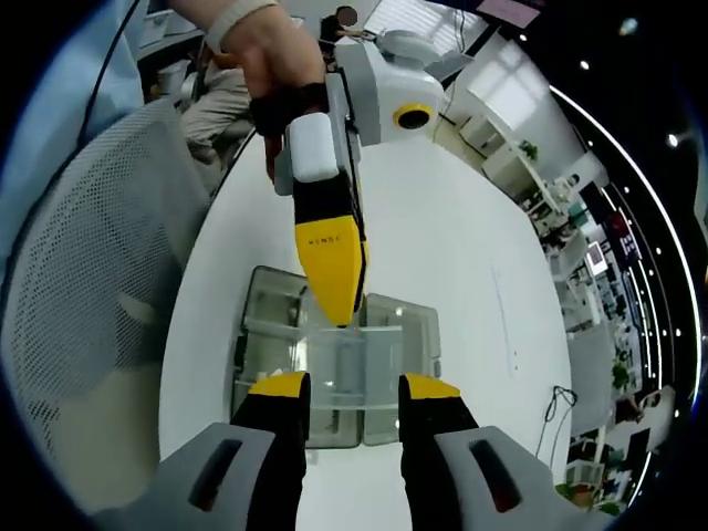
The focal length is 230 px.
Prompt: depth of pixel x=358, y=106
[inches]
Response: 4.6in

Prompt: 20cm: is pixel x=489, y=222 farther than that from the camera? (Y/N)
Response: Y

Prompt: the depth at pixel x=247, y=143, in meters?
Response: 0.327m

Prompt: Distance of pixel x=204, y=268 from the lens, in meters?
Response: 0.217m

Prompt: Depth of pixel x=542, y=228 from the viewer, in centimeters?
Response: 289.0cm

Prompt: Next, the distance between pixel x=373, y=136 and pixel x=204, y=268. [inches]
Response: 8.3in

